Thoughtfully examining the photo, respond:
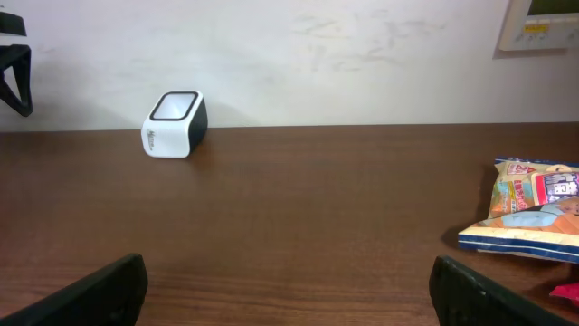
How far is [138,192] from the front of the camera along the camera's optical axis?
441mm

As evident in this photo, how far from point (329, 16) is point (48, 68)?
23.21 inches

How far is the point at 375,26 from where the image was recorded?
21.10 inches

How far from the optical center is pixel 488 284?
7.1 centimetres

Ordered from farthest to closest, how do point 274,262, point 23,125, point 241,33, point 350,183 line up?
1. point 23,125
2. point 241,33
3. point 350,183
4. point 274,262

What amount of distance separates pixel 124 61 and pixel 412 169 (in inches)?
23.12

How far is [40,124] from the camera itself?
677 millimetres

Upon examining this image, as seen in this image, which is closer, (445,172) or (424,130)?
(445,172)

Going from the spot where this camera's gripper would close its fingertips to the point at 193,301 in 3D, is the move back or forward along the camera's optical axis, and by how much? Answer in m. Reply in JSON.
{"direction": "forward", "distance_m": 0.181}

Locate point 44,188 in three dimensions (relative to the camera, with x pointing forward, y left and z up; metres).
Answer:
(0.466, 0.388, -0.043)

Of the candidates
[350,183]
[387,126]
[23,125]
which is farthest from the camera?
[23,125]

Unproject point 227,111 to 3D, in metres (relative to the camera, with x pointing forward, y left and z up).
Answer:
(0.633, 0.128, 0.108)

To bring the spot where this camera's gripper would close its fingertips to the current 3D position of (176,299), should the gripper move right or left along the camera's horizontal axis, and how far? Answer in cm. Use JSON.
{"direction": "left", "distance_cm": 10.5}

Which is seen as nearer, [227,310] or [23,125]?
[227,310]

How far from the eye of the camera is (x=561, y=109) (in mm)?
586

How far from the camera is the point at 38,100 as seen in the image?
64.7 cm

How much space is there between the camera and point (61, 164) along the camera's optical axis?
0.535 meters

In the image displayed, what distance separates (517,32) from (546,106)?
0.568ft

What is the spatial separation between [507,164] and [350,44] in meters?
0.329

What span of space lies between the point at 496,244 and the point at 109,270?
1.114ft

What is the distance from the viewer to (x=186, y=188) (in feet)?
1.457

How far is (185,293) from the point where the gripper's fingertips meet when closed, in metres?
0.232

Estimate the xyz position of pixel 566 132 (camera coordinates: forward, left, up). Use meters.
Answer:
(0.546, -0.525, 0.055)

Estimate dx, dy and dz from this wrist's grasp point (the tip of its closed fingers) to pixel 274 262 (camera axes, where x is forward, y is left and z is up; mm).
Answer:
(217, 13, -72)

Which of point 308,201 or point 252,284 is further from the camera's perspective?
point 308,201

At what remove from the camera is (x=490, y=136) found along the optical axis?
1.789ft

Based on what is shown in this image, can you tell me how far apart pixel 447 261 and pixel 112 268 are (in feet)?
0.312
